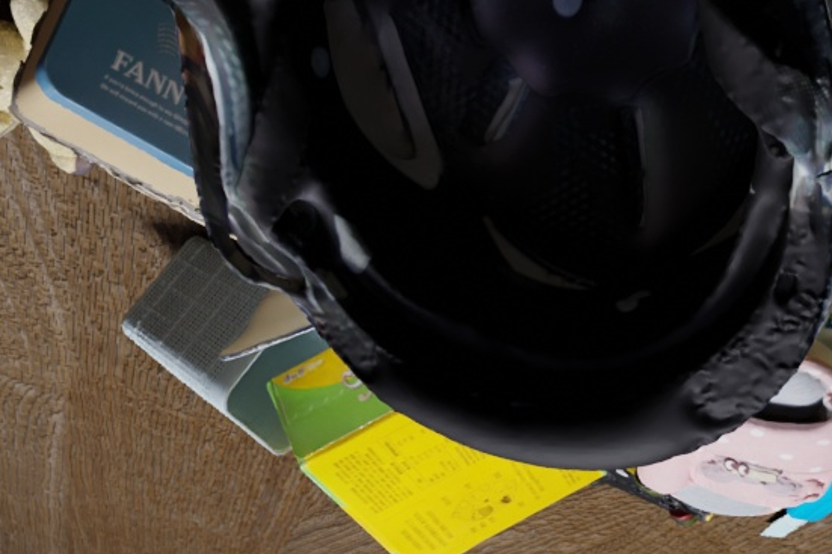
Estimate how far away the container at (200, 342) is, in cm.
88.5
